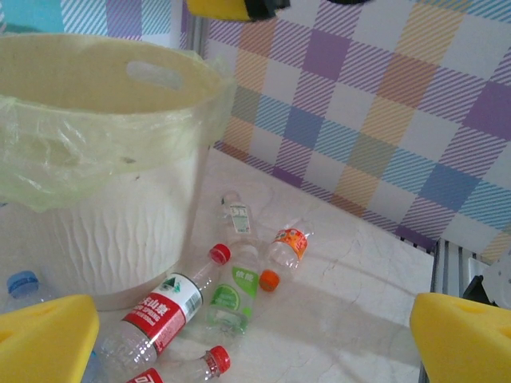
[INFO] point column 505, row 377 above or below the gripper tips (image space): below
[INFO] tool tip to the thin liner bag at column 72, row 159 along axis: 18.1 cm
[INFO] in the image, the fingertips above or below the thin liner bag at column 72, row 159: below
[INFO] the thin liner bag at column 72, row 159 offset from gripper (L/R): 15.2 cm to the left
